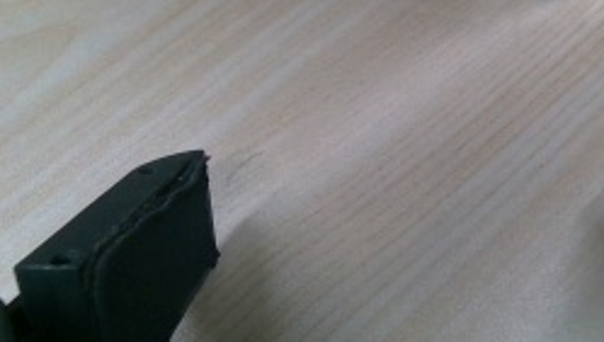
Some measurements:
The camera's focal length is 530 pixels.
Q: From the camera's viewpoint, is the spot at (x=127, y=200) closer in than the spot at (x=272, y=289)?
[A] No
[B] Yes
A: [B] Yes
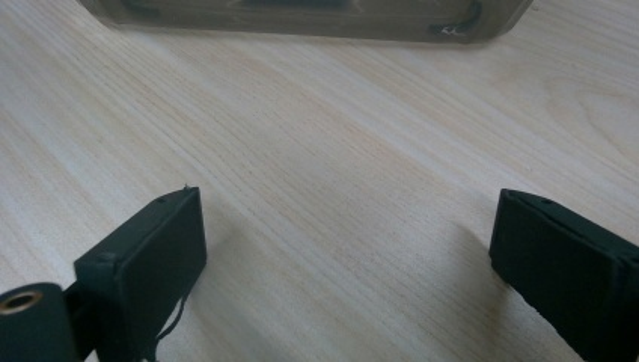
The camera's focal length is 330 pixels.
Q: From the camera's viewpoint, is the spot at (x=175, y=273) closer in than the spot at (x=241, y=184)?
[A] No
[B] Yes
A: [B] Yes
